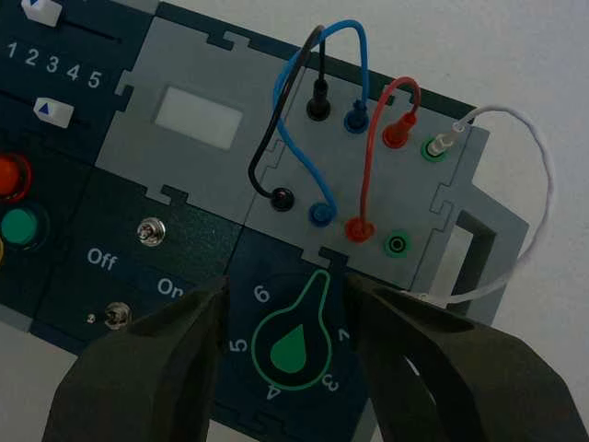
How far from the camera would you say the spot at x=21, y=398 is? 12.0in.
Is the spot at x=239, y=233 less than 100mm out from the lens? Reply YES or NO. NO.
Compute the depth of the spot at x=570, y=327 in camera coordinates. 11.8in.
